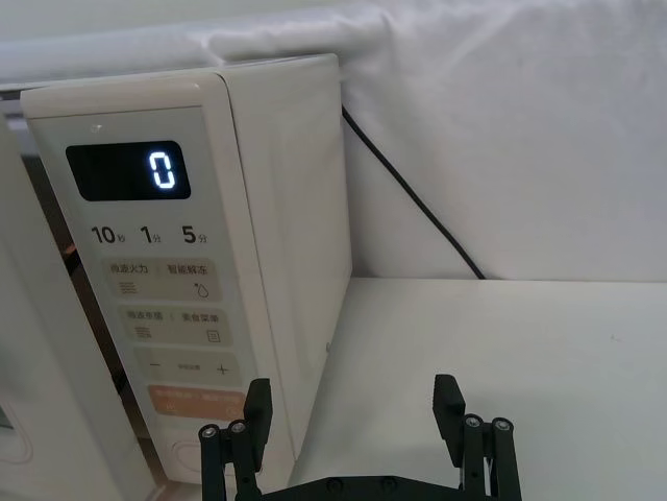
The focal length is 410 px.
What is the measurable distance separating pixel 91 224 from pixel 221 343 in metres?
0.082

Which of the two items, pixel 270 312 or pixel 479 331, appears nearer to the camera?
pixel 270 312

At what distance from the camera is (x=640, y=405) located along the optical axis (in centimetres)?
31.6

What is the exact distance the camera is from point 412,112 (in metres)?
0.419

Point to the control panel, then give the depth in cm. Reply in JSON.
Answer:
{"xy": [168, 303], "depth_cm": 19.9}

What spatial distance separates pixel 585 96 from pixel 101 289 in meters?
0.428

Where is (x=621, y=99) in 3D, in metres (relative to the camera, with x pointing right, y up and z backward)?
(0.268, 0.143, -0.378)

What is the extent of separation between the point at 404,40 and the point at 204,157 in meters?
0.305

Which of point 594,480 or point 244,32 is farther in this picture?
point 244,32

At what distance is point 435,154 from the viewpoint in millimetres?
437

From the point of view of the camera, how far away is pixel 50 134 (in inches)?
6.58

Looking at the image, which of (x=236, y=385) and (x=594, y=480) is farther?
(x=594, y=480)

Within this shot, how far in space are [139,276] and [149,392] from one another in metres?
0.079

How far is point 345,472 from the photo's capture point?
28.6 cm

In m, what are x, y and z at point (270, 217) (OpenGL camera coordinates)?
(-0.033, 0.019, -0.216)

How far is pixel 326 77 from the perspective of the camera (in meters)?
0.349

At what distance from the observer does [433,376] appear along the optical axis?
36.1 centimetres

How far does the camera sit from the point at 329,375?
0.372 m
